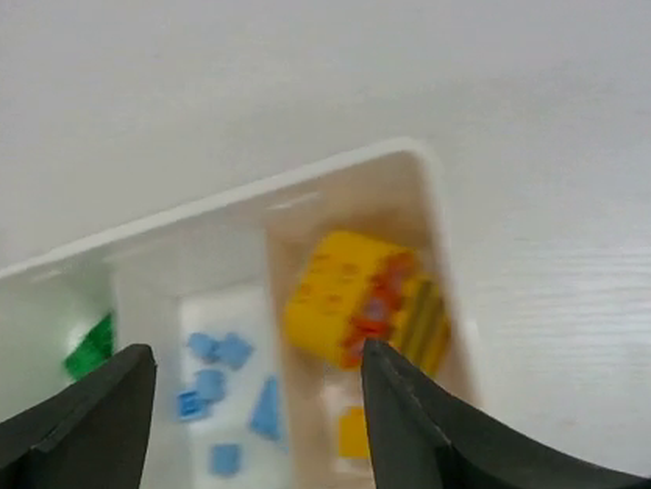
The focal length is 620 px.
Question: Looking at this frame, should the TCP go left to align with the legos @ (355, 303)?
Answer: No

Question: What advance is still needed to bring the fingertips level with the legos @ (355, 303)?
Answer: 0.082 meters

